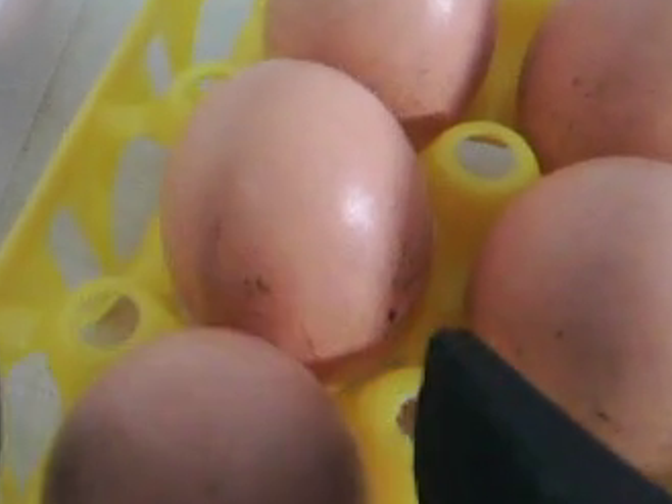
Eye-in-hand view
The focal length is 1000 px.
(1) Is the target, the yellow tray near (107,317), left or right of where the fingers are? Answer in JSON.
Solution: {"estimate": "left"}
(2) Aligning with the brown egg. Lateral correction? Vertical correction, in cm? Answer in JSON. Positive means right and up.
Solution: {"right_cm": -0.1, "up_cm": -0.2}
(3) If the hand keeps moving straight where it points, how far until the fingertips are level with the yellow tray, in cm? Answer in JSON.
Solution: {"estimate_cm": 2.8}
